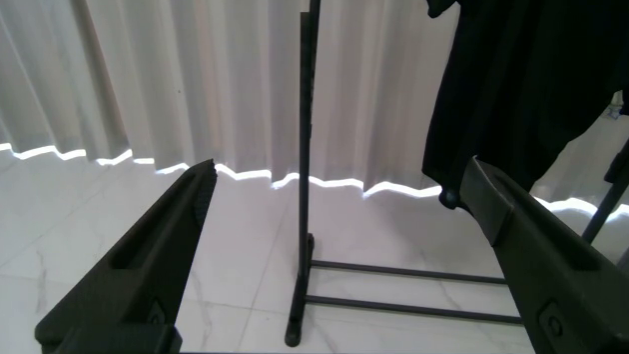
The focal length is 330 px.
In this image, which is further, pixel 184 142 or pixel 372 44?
pixel 184 142

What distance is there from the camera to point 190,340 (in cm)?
81.0

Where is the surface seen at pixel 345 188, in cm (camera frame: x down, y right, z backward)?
(5.3, 14.6, -147.3)

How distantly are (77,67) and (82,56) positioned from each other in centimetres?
6.2

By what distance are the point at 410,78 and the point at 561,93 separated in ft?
2.39

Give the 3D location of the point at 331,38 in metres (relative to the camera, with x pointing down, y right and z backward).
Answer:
(-0.520, 0.069, -1.222)

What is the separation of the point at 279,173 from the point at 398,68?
26.46 inches

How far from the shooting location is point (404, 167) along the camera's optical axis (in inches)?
57.76

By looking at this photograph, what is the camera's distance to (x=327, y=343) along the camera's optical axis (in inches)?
32.63

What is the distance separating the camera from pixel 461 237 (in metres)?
1.23

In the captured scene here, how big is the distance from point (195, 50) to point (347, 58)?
60.7 centimetres

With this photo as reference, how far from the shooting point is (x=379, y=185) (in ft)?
4.89

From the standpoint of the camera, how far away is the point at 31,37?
1336 mm

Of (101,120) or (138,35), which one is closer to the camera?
(138,35)

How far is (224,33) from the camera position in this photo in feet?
4.03

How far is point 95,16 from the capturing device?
1.25 metres

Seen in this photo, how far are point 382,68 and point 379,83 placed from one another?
57 millimetres

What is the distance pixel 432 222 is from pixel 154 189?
3.823ft

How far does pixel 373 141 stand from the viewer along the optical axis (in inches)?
54.86

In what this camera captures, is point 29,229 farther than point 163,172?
No

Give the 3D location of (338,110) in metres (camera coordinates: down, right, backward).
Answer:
(-0.277, 0.106, -1.362)
